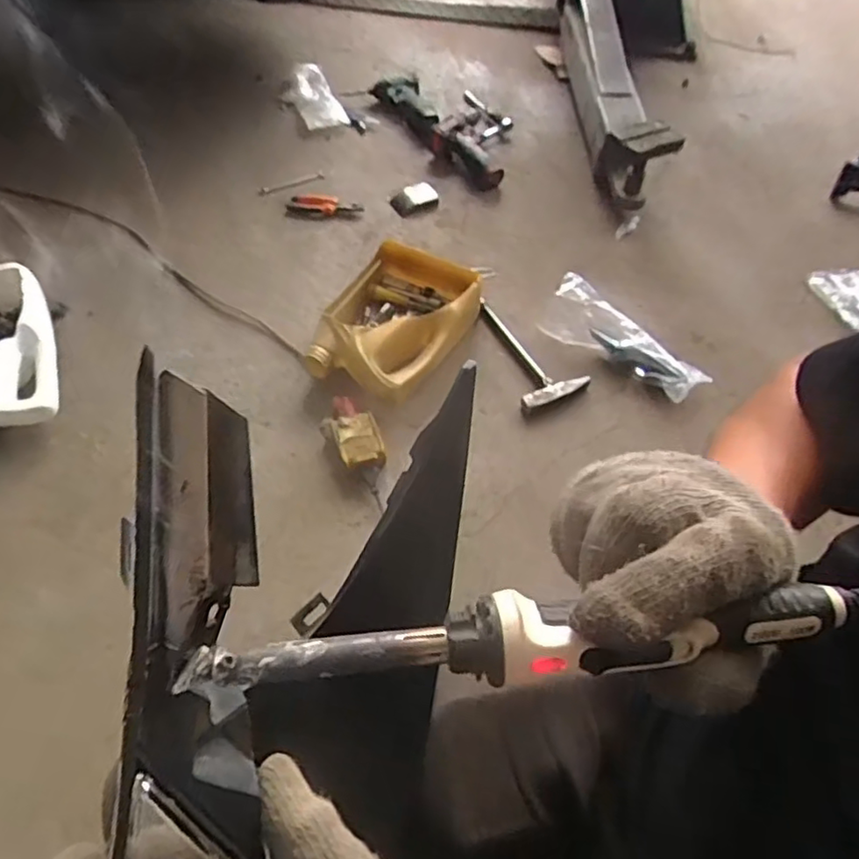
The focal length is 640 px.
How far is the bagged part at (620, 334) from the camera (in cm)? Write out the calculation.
Endpoints: (552, 297), (684, 400)
Actual size: about 28.7 cm
Apparent size = sqrt((684 - 552)^2 + (400 - 297)^2) = 167 px
Distance from the camera = focal length * actual size / apparent size = 640 * 28.7 / 167 = 110.0 cm
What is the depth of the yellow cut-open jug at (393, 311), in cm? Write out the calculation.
Endpoints: (426, 252), (318, 378)
Actual size: about 28.0 cm
Apparent size = sqrt((426 - 318)^2 + (378 - 252)^2) = 166 px
Distance from the camera = focal length * actual size / apparent size = 640 * 28.0 / 166 = 108.0 cm
